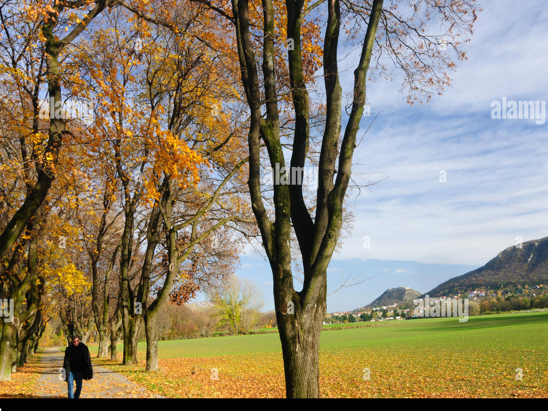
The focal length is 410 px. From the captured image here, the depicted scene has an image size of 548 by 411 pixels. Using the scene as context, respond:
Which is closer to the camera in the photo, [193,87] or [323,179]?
[323,179]

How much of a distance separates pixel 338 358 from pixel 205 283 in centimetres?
1410

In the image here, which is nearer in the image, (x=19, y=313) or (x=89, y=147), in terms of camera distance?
(x=89, y=147)

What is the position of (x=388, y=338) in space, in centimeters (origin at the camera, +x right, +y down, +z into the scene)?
(1521, 1760, 5391)

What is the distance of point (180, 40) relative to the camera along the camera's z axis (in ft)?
45.9

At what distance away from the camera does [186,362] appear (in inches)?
1196

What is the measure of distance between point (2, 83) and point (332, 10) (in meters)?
12.7

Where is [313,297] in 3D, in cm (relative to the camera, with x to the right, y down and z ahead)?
(52, 119, 532)

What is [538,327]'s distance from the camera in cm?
4774

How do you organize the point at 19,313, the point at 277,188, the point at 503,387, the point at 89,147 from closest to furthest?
the point at 277,188
the point at 89,147
the point at 503,387
the point at 19,313

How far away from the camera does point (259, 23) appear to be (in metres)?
7.84

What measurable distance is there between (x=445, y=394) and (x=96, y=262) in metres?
18.5

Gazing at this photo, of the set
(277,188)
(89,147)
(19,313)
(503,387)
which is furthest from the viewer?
(19,313)

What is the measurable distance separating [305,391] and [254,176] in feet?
9.53

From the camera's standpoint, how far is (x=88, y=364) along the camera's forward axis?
405 inches

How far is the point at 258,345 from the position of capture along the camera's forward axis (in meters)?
54.4

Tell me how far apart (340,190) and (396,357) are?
27.2m

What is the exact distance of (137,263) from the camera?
98.0 ft

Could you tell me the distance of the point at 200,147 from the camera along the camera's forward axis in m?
17.6

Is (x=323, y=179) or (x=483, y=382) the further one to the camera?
(x=483, y=382)

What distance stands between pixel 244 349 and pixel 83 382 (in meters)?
34.9

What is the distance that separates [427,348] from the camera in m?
35.0

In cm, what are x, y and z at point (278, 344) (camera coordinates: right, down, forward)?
(59, 1820, 5417)
